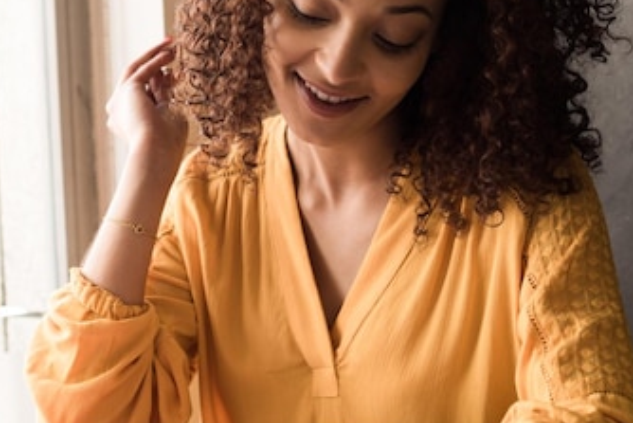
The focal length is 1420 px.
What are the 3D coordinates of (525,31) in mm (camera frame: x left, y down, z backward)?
(-234, -202, -1587)

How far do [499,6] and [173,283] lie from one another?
52 cm

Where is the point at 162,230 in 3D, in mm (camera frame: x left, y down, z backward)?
(194, 24, -1779)

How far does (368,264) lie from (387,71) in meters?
0.23

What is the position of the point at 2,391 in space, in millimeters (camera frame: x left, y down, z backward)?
(514, 295, -2324)

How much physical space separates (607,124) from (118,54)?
2.64ft

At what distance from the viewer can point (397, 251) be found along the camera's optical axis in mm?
1627

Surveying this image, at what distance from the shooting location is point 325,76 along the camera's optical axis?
1533mm

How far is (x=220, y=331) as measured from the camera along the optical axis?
1.70 meters

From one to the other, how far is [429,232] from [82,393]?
428 millimetres

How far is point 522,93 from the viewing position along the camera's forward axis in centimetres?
160

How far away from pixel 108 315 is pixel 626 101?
0.83 m

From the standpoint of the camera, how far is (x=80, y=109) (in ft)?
7.72

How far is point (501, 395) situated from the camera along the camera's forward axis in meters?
1.57

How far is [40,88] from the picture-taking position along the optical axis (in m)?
2.34

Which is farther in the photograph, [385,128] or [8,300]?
[8,300]

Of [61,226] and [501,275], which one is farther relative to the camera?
[61,226]

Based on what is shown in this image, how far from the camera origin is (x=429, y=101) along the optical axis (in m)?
1.67

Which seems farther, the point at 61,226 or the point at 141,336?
the point at 61,226

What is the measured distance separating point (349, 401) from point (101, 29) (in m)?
0.98

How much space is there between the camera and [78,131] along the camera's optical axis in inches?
92.5
